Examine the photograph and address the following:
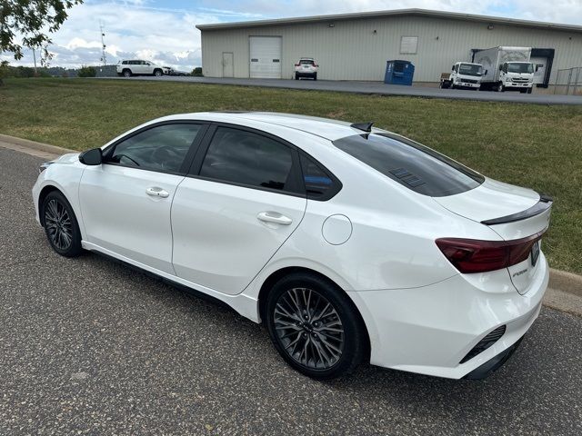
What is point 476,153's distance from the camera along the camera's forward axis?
329 inches

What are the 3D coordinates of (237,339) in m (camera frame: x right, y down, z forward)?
(-0.38, 0.87, 3.29)

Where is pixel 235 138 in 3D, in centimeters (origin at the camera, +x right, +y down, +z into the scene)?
(-40, -57, 329)

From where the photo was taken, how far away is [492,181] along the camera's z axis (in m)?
3.32

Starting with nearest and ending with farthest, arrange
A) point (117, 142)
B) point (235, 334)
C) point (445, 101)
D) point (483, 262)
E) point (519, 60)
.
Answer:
point (483, 262), point (235, 334), point (117, 142), point (445, 101), point (519, 60)

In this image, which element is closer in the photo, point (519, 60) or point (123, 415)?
point (123, 415)

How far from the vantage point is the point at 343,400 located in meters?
2.71

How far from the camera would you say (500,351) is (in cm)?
244

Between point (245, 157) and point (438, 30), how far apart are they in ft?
124

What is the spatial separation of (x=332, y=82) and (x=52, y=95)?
1935 centimetres

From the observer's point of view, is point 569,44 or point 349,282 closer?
point 349,282

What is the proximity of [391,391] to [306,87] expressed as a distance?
19.6 meters

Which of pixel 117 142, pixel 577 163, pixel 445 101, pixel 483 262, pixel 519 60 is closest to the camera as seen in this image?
pixel 483 262

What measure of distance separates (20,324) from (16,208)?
3.31 m

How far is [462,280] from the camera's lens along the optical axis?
2.29 metres

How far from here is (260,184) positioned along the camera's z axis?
9.93 ft

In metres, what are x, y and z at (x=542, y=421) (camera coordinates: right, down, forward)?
(1.43, 1.15, 2.61)

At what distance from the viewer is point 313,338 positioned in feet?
9.28

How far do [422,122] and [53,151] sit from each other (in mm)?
8536

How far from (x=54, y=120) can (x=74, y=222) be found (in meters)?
11.7

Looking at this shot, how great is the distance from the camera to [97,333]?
326 centimetres

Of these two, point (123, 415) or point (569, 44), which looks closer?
point (123, 415)

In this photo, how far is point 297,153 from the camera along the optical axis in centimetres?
294
